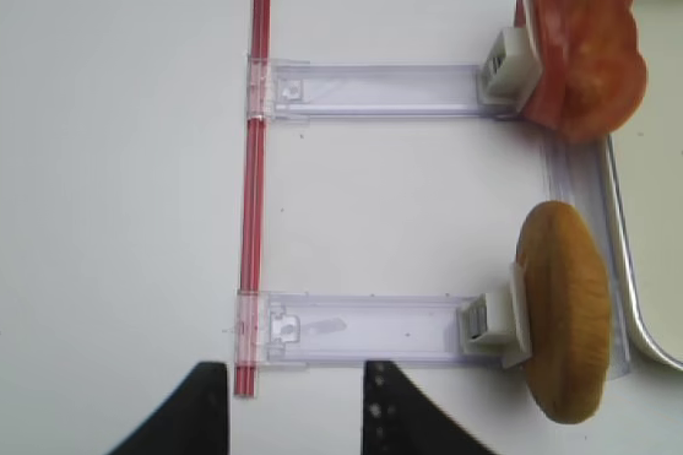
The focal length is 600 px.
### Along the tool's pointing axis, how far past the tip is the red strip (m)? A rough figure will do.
0.25 m

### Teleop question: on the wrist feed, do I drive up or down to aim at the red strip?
up

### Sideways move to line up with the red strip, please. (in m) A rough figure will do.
left by 0.02 m

